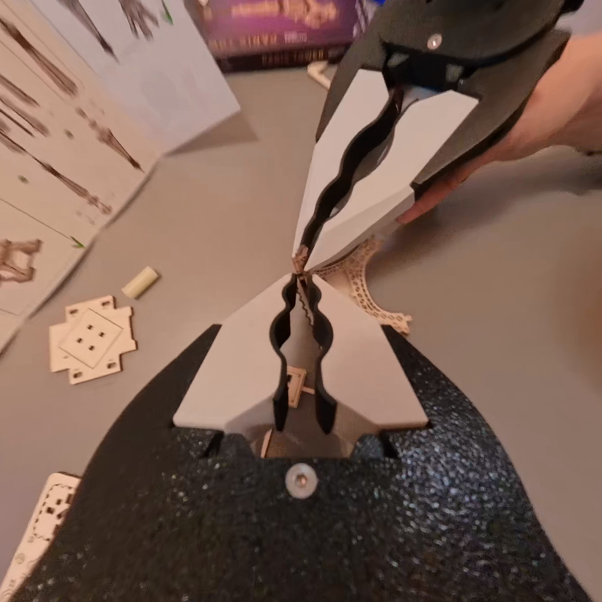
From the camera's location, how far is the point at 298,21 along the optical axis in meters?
0.251

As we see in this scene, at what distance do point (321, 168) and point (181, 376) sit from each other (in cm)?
11.9

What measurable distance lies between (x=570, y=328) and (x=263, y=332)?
9.15 inches

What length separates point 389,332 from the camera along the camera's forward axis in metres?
0.093

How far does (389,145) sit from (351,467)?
13.1cm

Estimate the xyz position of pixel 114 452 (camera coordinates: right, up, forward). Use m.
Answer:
(-0.042, -0.034, 0.058)

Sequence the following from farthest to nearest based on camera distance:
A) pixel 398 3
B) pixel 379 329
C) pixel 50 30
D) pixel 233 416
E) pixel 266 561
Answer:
pixel 50 30, pixel 398 3, pixel 379 329, pixel 233 416, pixel 266 561

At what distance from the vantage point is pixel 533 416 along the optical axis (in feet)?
0.562

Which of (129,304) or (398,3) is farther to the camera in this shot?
(129,304)

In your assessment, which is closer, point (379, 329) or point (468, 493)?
point (468, 493)

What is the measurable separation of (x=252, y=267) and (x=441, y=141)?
14.2 cm

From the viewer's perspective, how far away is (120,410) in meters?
0.175

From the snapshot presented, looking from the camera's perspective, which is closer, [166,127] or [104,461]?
[104,461]

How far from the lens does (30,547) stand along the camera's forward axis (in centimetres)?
15.1

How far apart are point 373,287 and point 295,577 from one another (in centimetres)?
17.7

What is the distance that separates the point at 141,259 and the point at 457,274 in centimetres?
24.8

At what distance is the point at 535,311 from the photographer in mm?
192

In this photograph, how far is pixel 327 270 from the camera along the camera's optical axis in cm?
19.7

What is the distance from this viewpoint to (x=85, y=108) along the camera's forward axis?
0.604ft

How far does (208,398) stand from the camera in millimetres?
70

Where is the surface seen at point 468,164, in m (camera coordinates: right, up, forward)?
(0.087, 0.071, 0.134)

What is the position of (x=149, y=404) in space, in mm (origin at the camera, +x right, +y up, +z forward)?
(-40, -27, 68)

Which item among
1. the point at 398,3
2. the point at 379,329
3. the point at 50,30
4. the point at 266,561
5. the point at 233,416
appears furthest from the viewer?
the point at 50,30
